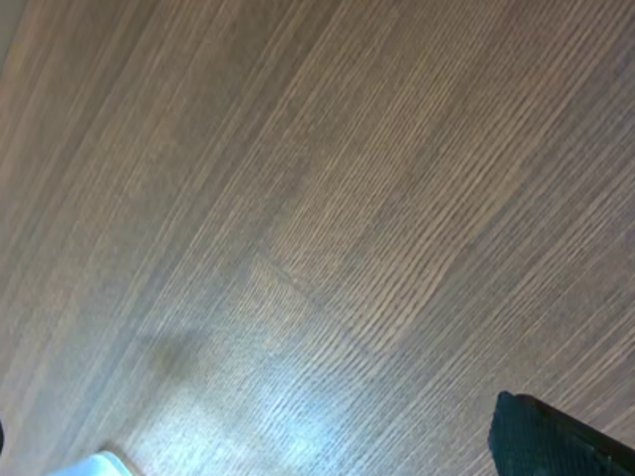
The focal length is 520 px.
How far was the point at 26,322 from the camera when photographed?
0.413 metres

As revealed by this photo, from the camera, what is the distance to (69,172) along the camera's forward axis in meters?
0.386

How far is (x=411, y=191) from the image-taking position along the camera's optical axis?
0.966 ft

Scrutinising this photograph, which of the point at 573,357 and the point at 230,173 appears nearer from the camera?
the point at 573,357

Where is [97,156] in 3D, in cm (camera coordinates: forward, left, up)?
(37.4, 16.7, 6.2)

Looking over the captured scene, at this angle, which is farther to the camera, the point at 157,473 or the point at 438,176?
the point at 157,473

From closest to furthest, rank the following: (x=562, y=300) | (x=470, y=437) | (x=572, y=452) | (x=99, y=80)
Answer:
(x=572, y=452) → (x=562, y=300) → (x=470, y=437) → (x=99, y=80)

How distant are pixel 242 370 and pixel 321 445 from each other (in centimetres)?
6.8

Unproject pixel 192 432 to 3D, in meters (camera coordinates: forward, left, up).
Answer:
(0.358, 0.088, -0.137)

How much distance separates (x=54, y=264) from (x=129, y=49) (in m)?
0.180

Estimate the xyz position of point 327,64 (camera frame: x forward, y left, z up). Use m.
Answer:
(0.306, -0.005, 0.103)

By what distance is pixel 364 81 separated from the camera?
30.0cm

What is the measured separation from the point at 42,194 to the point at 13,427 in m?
0.210

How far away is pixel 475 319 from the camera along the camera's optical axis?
0.944ft

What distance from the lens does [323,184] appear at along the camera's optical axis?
1.026ft

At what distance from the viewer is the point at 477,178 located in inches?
11.12

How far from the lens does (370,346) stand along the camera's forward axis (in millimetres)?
309

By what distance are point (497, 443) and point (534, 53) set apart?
0.227 m

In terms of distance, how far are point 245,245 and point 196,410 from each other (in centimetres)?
12.4

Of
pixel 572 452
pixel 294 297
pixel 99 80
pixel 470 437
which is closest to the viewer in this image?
pixel 572 452

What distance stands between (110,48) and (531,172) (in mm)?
296

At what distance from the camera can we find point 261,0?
318 millimetres

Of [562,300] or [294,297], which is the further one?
[294,297]
